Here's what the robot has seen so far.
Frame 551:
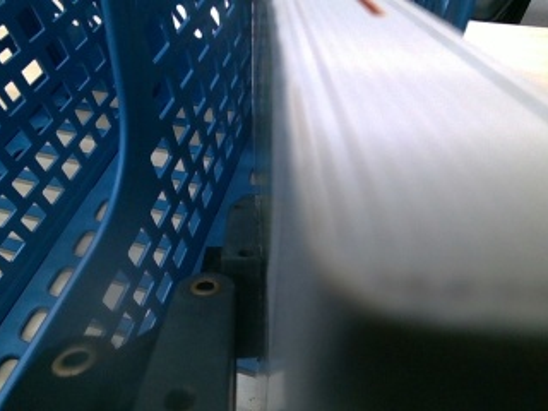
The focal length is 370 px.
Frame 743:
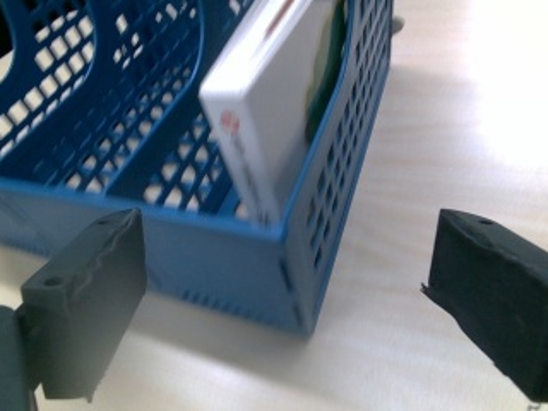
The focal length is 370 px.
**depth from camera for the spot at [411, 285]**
19.7 cm

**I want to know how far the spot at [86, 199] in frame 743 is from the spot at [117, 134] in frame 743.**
15.1 cm

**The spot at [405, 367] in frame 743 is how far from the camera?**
17.2 cm

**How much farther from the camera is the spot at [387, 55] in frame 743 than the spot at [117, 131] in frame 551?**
5.1 cm

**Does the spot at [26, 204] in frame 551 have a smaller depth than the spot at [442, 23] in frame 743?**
Yes

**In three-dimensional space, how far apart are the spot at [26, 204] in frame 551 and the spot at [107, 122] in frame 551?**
8.4 cm

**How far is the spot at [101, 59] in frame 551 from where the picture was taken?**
22.4 cm

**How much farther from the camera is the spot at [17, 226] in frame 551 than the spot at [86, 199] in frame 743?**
3.2 cm

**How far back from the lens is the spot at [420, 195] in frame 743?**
23.6 cm

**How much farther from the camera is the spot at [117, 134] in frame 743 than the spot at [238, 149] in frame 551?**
4.7 cm

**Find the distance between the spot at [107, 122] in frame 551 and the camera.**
24.7 cm

